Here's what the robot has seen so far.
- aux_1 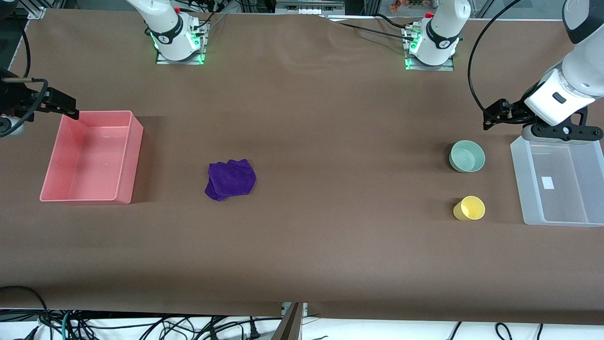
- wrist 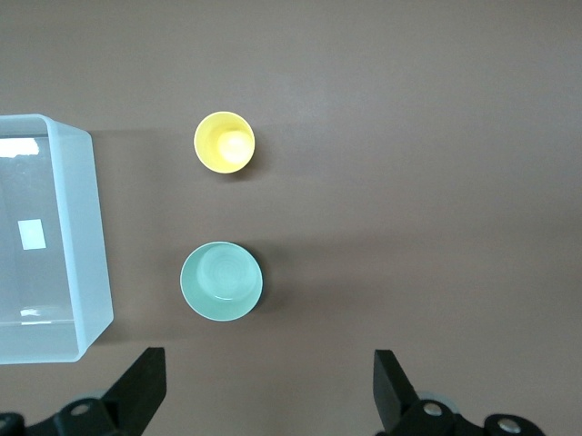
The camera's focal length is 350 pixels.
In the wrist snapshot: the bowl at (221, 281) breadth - 4.9 in
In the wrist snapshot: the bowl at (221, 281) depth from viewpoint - 22.1 in
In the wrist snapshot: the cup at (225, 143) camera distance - 20.7 in
